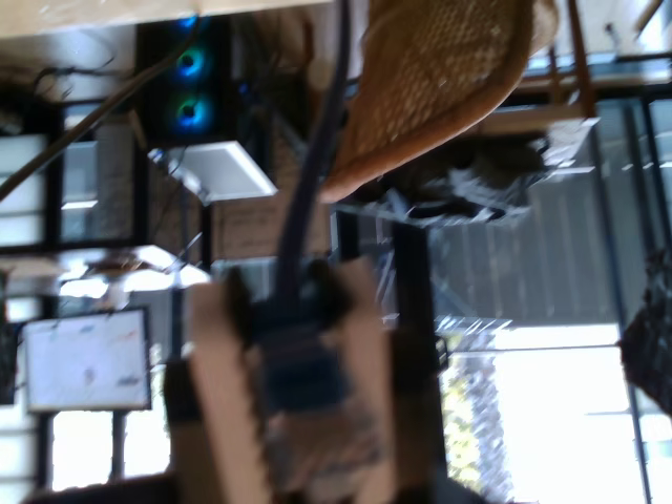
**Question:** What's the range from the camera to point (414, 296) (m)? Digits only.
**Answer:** 2.42

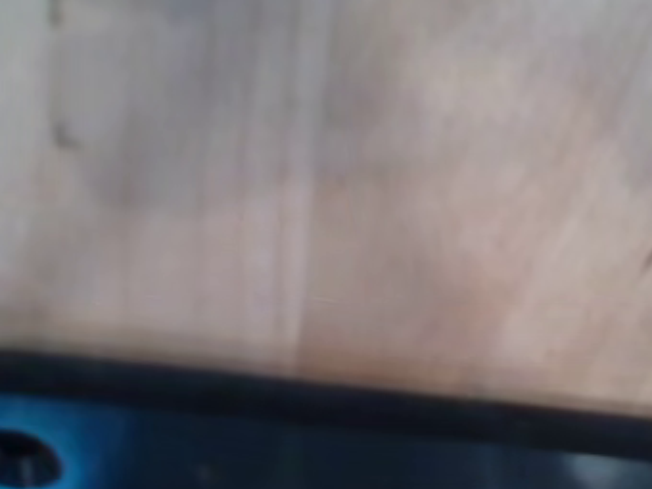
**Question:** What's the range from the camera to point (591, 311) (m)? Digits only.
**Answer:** 0.12

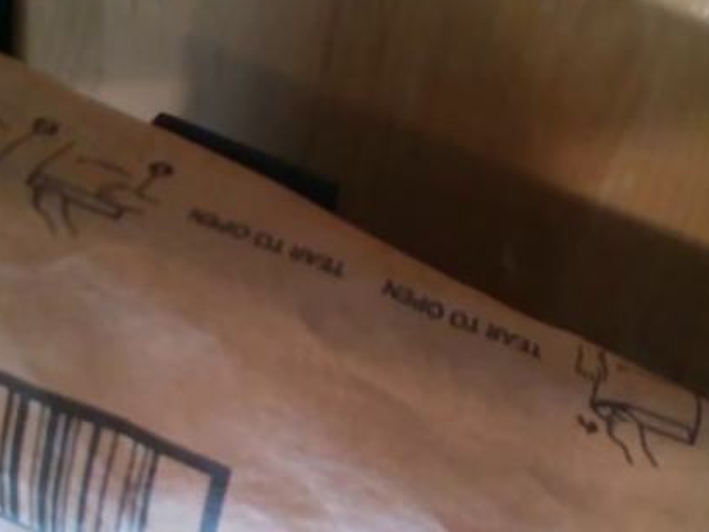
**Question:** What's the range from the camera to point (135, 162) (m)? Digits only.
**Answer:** 0.18

